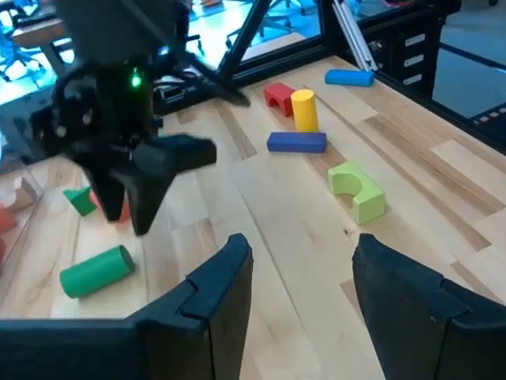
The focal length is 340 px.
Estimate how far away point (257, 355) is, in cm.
26.2
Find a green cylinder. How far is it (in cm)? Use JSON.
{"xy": [105, 268], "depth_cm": 32.5}
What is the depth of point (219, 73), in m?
0.592
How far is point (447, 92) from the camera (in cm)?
198.6
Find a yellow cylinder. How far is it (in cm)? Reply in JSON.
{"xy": [303, 98], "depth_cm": 43.4}
